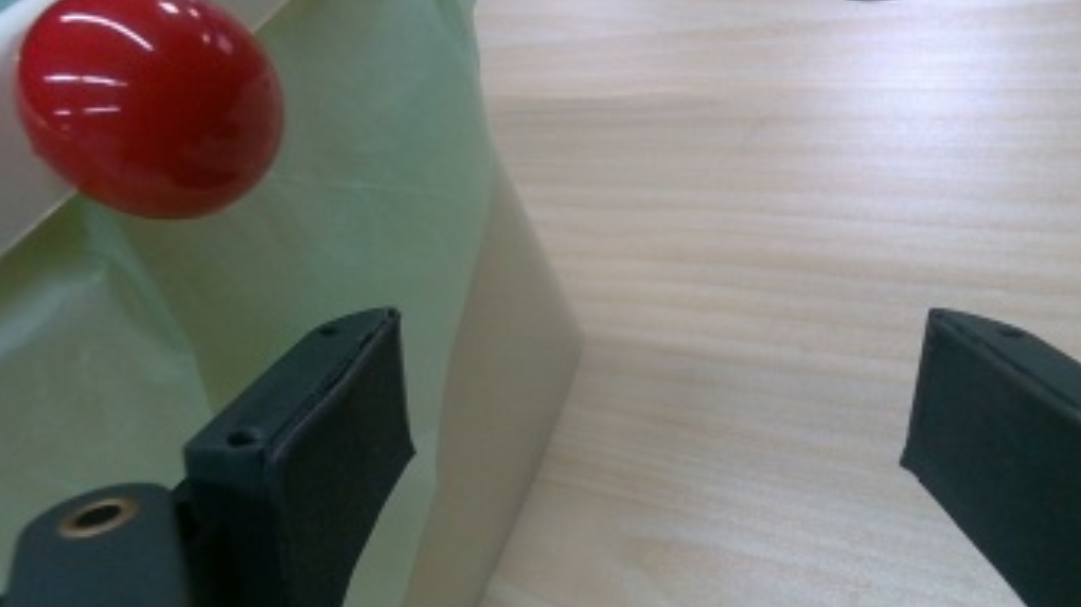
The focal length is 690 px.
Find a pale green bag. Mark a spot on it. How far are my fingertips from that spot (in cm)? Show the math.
Where the fingertips would meet: pixel (648, 339), depth: about 11.2 cm
Pale green bag: pixel (100, 341), depth: about 8.9 cm
Forward = object depth - fingertip depth = 8.9 - 11.2 = -2.3 cm
Right of the fingertips: about -7.3 cm
Down from the fingertips: about -0.1 cm
Total distance = sqrt(forward^2 + right^2 + down^2) = sqrt((-2.3)^2 + (-7.3)^2 + (-0.1)^2) = 7.7 cm
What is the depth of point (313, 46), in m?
0.113
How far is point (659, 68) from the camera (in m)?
0.300
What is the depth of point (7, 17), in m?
0.077
